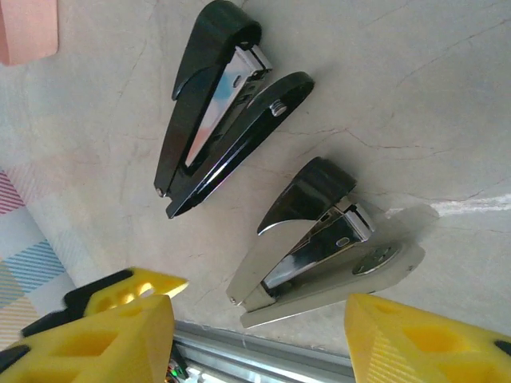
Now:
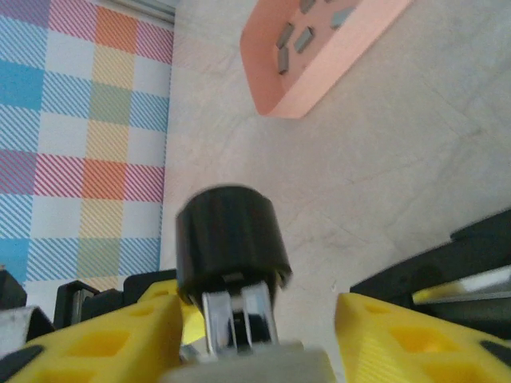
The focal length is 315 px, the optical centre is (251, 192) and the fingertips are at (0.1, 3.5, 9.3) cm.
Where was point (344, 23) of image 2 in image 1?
out of view
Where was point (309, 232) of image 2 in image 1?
[124, 156]
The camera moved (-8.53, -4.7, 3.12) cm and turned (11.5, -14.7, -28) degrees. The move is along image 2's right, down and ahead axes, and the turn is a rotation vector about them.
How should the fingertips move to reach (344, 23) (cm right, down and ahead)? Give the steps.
Match in image 1: out of view, so can't triangulate
Depth: about 22.2 cm
Right of the camera: about 6.6 cm
Down from the camera: about -12.1 cm
Offset = (right, down, depth) - fingertips = (6.6, -12.1, 22.2) - (0.1, 3.5, 9.3) = (6.5, -15.6, 12.9) cm
Is that point where the fingertips would close? no
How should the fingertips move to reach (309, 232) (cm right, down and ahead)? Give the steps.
Match in image 1: (124, 156)
Lens distortion: small
With the camera's turn undone = (124, 156) rotated by (-11.5, 14.7, 28) degrees = (224, 185)
Parallax in x = 224 - 309 = -85 px
Pixels from centre = 224 - 251 = -27 px
Depth = (focal length * move right - pixels from centre * move ahead) / parallax = (315 * (-8.53) - (-27) * 3.12) / (-85) = (-2686.95 - (-84.24)) / (-85) = -2602.71 / (-85) = 30.6 cm
Right of the camera = (x - centre x) * depth / focal length = (309 - 251) * 30.6 / 315 = 5.6 cm
Down from the camera = (y - centre y) * depth / focal length = (232 - 192) * 30.6 / 315 = 3.9 cm
Offset = (right, down, depth) - fingertips = (5.6, 3.9, 30.6) - (0.1, 3.5, 9.3) = (5.5, 0.4, 21.3) cm
Is that point where the fingertips would close? no
